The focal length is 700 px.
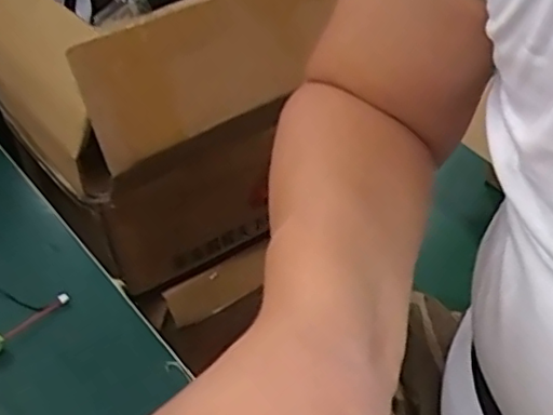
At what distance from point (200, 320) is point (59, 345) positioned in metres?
0.243

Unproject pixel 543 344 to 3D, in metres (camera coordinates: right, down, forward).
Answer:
(0.124, 0.064, 0.329)

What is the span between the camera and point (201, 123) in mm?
545

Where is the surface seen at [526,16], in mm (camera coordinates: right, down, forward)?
(96, -73, 270)

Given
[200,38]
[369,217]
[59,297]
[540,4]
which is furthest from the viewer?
[200,38]

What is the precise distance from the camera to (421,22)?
14.60 inches

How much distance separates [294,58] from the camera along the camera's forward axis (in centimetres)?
58.3

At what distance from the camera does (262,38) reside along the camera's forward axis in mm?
556

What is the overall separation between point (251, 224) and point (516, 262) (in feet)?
1.127

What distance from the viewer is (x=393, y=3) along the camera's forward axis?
375 millimetres

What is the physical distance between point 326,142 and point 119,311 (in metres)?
0.176

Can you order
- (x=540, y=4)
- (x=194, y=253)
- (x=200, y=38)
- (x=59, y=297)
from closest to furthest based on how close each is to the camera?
(x=540, y=4)
(x=59, y=297)
(x=200, y=38)
(x=194, y=253)

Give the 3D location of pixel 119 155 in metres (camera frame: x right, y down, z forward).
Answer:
(-0.115, -0.038, 0.508)

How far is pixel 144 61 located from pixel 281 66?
4.71 inches

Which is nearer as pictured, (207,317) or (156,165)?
(156,165)

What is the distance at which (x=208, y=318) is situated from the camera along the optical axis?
66.1 centimetres

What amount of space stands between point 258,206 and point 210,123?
0.136 m

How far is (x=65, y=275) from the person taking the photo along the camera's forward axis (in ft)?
1.508

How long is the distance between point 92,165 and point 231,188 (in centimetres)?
14.4

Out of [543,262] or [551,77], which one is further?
[543,262]

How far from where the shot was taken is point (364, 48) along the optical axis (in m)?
0.386

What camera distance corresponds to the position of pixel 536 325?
1.100 feet

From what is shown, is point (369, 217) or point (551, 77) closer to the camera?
point (551, 77)
